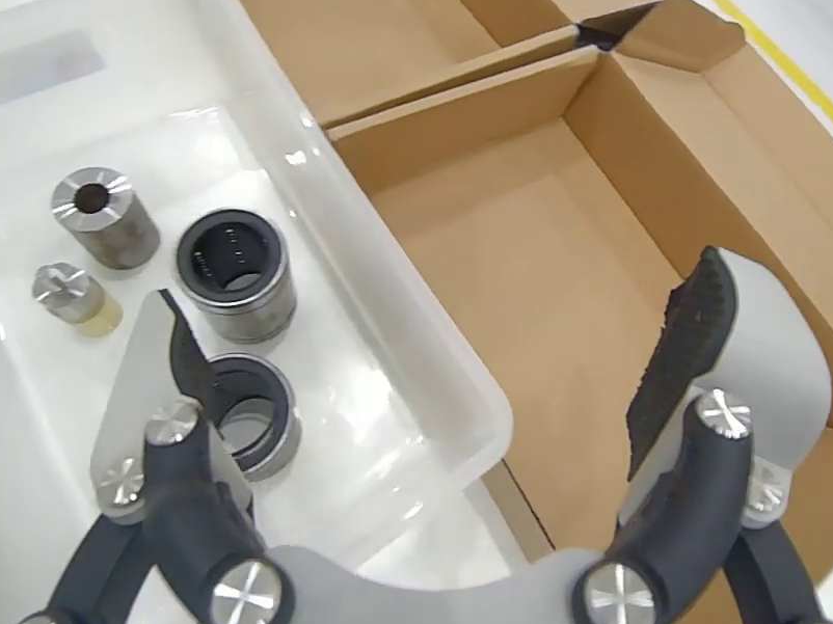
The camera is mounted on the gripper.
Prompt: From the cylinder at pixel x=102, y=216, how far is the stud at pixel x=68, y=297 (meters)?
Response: 0.04 m

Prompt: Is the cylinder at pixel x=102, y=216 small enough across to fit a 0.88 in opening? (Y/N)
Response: N

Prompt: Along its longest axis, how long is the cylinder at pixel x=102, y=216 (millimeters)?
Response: 60 mm

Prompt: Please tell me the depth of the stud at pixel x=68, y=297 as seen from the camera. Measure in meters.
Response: 0.24 m

